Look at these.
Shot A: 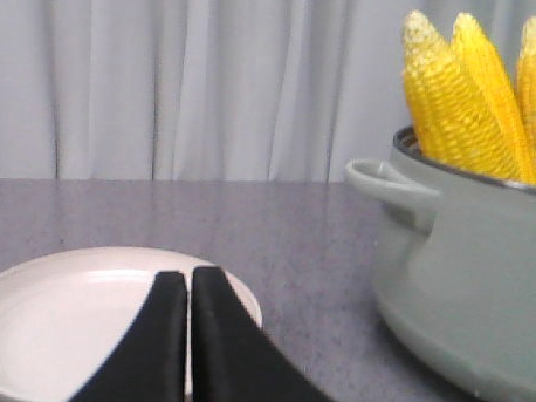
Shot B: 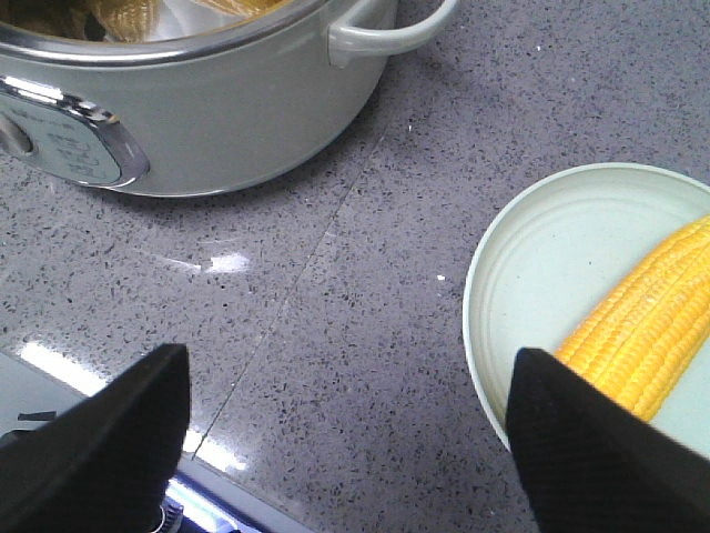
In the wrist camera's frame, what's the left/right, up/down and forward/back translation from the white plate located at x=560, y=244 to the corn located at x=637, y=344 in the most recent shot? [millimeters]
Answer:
17 to the right / 49 down / 53 back
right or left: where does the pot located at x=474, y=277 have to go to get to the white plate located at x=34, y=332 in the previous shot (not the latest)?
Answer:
left
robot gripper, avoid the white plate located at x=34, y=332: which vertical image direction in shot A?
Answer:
up
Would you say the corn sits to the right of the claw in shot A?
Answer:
Yes
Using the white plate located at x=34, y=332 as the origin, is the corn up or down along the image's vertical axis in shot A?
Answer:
up
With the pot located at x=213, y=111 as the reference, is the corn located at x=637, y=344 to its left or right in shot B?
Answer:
right
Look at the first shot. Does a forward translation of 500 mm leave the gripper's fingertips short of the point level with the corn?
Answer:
No
